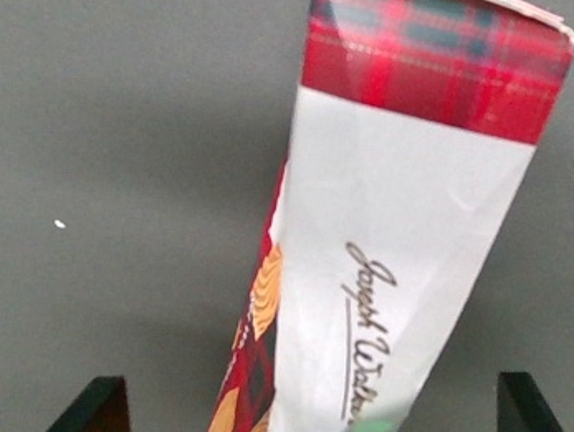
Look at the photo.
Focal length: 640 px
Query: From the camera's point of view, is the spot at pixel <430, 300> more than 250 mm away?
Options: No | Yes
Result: No
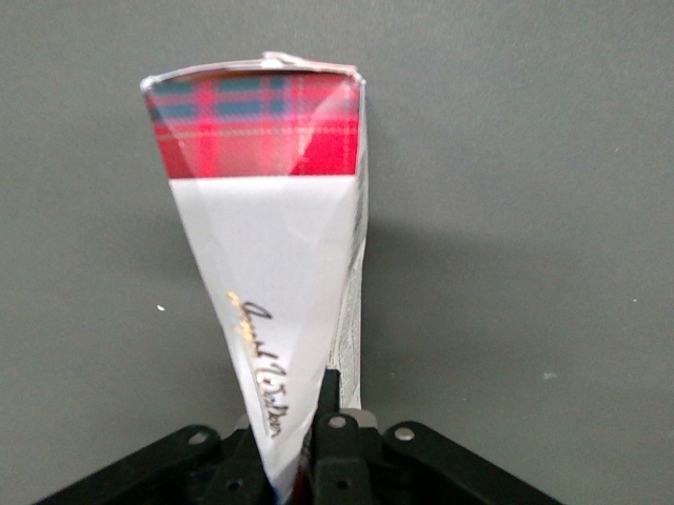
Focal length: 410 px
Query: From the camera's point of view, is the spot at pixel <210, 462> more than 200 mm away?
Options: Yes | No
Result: No
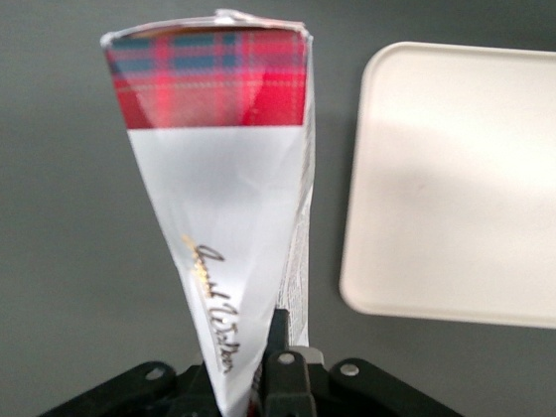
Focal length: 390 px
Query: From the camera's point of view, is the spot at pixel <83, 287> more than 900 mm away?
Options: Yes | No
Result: No
